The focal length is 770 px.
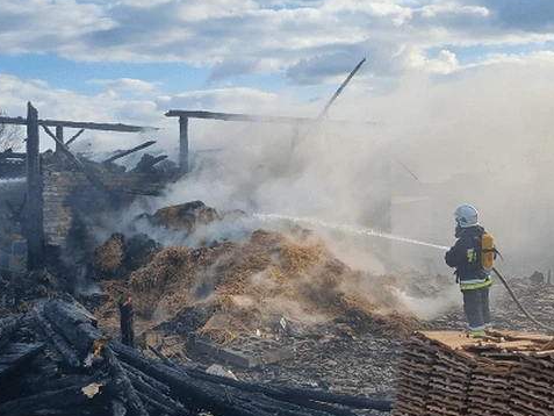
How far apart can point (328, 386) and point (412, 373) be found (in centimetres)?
433

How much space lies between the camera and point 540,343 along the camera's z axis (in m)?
5.95

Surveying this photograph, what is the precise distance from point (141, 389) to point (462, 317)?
885 cm

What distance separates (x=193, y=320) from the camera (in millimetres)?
13634

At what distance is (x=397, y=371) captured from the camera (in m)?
6.49

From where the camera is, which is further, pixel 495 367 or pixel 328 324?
pixel 328 324

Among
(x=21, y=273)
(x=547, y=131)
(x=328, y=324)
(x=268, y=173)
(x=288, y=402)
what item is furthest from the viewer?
(x=547, y=131)

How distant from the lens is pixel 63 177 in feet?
63.2

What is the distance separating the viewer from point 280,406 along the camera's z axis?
27.6 ft

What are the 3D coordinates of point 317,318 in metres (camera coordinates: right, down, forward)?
(0.74, 2.04, 14.02)

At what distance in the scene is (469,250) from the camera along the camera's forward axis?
35.1 feet

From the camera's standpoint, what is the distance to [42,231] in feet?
58.8

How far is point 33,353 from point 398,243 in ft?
61.5

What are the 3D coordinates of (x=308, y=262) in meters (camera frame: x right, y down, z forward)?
(0.64, 1.11, 15.73)

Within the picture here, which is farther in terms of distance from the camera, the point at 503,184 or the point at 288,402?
the point at 503,184

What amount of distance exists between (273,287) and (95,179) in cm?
681

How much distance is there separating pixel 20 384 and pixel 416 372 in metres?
4.37

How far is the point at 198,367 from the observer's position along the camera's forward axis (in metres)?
10.8

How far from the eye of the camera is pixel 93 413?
7.38 meters

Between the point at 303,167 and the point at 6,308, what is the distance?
30.0 feet

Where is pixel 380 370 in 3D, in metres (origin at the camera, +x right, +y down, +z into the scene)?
(1.54, 2.42, 11.39)

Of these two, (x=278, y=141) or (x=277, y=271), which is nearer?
(x=277, y=271)

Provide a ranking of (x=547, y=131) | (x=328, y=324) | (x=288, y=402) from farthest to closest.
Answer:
(x=547, y=131) → (x=328, y=324) → (x=288, y=402)
